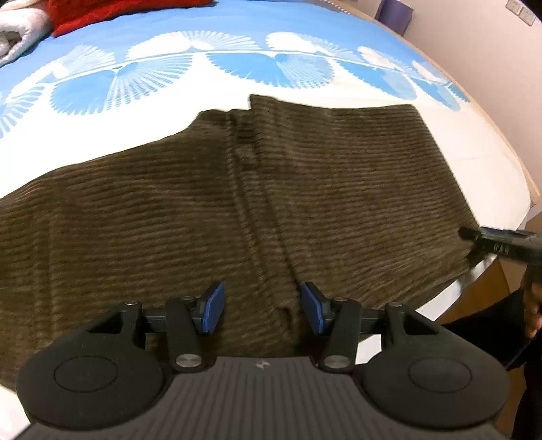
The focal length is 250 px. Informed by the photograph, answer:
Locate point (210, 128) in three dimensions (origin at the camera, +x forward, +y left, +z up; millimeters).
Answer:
(242, 57, 102)

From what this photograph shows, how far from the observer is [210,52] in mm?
408

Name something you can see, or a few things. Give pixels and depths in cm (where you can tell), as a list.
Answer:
- red blanket (112, 13)
- blue-and-white patterned sheet (236, 20): 54.3 cm
- white towel (17, 37)

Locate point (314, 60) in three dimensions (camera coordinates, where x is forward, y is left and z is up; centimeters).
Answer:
(47.6, -11.4, 38.2)

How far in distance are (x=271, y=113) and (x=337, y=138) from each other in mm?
84

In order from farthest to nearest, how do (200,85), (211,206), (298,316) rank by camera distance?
1. (200,85)
2. (211,206)
3. (298,316)

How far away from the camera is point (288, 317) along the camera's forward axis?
0.608 feet

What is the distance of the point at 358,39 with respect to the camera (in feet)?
2.23

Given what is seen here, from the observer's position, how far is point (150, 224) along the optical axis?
0.19m

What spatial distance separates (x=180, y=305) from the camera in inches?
3.78

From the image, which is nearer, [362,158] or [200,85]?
[362,158]

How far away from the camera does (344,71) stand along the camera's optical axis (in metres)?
0.48

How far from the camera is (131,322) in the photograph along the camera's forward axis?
77 mm

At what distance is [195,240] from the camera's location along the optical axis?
197mm

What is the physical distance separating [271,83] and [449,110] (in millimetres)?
617

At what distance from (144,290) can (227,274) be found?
0.07 metres

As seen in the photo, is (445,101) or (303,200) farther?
(445,101)

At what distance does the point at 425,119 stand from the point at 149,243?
620mm
